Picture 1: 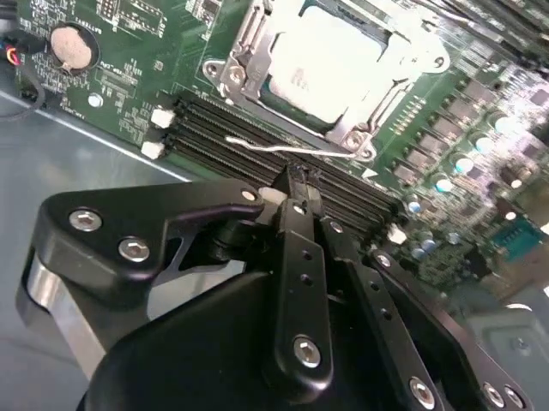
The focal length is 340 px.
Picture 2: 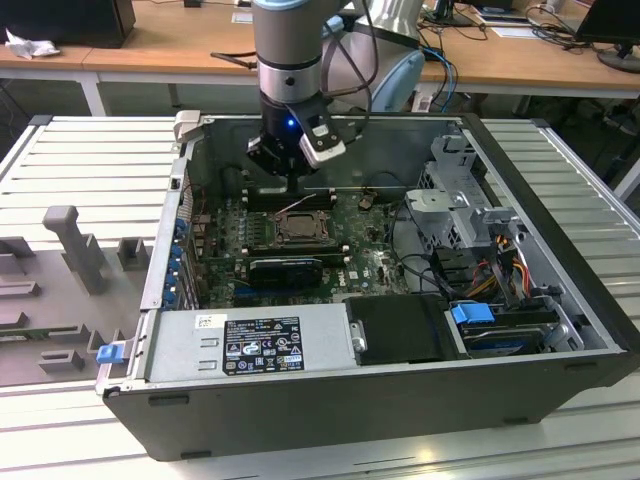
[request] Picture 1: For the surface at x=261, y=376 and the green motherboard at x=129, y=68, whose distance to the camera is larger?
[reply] The green motherboard at x=129, y=68.
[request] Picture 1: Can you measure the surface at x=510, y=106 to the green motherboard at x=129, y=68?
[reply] 19.3 cm.
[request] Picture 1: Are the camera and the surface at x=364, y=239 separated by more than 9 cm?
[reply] Yes.
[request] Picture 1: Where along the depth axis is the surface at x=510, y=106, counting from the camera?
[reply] 16.6 cm.
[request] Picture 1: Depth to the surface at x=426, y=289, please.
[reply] 23.9 cm.
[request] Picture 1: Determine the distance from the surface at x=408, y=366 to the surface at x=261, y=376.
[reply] 3.1 cm.
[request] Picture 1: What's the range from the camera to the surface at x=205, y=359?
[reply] 6.0 cm.
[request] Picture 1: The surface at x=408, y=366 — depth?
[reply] 6.9 cm.
